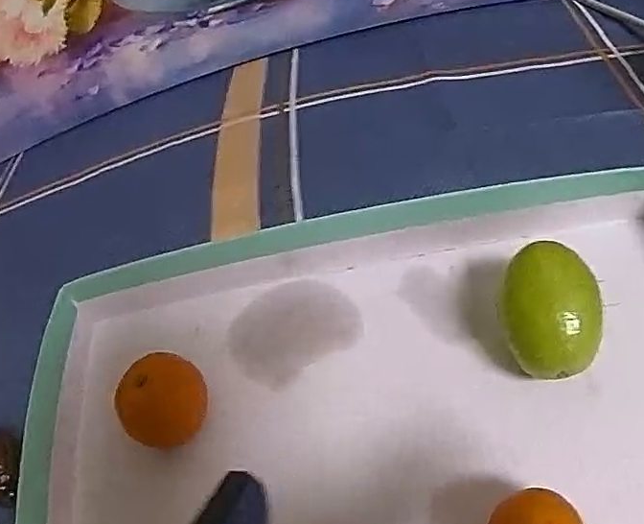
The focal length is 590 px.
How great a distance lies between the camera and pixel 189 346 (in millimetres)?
259

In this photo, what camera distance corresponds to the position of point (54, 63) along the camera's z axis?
1.266 feet

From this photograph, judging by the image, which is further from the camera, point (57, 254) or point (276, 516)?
point (57, 254)

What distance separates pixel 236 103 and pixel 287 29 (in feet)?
0.217

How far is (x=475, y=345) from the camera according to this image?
221 millimetres

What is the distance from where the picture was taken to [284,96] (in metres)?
0.353

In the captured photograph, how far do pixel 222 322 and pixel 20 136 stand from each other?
0.931ft

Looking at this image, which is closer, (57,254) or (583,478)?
(583,478)

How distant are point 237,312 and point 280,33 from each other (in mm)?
215

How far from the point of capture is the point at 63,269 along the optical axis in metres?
0.319

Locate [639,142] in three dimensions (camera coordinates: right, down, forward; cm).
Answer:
(15.8, -6.5, 26.5)

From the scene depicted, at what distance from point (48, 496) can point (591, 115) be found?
1.056 ft

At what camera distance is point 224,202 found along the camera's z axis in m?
0.303

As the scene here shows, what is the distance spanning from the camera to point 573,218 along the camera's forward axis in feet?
0.773

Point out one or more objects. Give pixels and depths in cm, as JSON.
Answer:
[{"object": "green fruit", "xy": [550, 309], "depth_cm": 18.5}]

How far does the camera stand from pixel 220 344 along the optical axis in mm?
255

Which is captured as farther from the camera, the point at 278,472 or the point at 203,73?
the point at 203,73

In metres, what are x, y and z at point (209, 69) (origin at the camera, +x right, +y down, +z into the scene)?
(-0.084, -0.135, 0.398)
